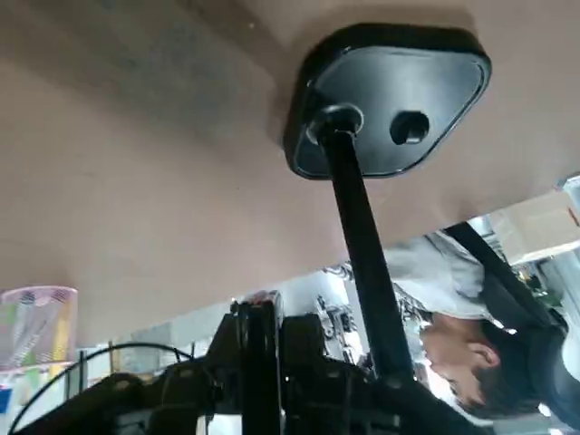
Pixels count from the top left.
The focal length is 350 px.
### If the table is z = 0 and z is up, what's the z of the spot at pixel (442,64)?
0.7 inches

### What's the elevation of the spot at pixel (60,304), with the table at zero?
0.8 inches

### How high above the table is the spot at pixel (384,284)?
5.0 inches

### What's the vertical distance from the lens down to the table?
6.1 inches

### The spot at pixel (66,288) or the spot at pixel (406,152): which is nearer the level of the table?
the spot at pixel (66,288)

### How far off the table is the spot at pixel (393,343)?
6.1 inches

